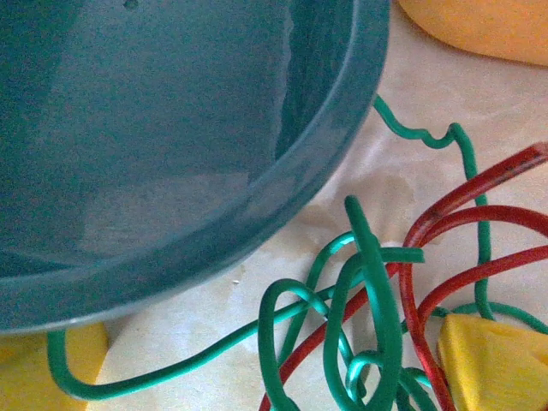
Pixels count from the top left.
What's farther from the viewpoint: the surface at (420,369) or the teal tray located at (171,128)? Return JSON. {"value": "teal tray located at (171,128)"}
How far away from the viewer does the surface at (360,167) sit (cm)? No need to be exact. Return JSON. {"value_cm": 11}
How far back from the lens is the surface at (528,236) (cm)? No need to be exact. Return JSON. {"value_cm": 11}
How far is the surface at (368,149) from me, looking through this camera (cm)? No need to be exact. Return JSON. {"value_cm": 12}
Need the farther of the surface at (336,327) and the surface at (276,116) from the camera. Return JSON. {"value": "surface at (276,116)"}
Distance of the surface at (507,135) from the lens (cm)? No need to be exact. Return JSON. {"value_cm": 12}
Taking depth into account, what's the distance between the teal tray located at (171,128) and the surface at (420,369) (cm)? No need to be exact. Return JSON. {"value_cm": 11}
